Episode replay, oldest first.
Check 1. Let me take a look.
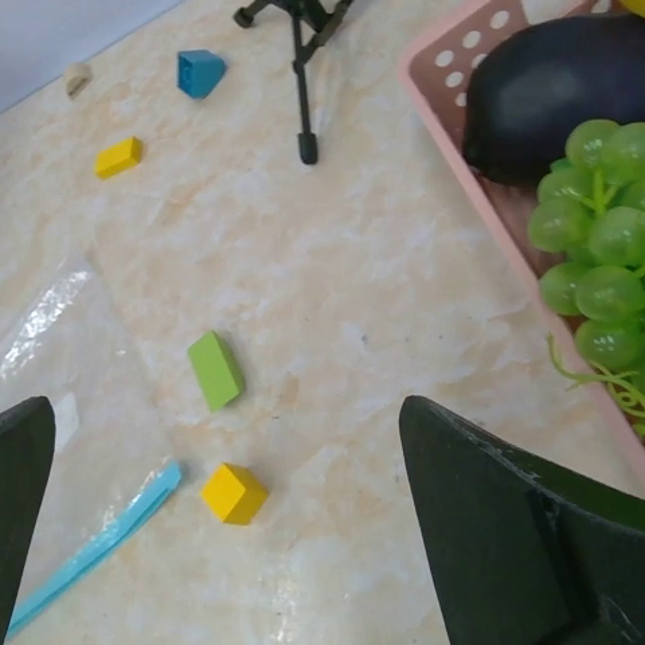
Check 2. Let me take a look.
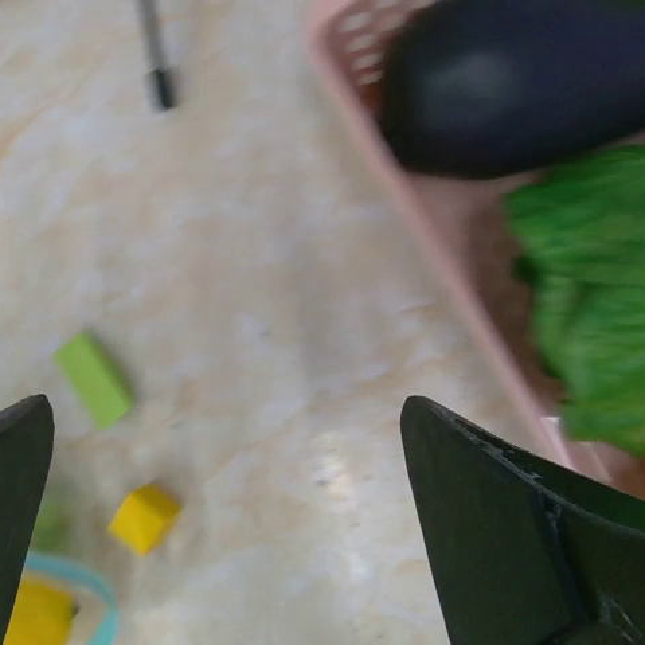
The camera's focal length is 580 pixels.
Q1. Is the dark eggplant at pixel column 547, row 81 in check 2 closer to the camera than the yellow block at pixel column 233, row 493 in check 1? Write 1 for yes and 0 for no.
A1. 1

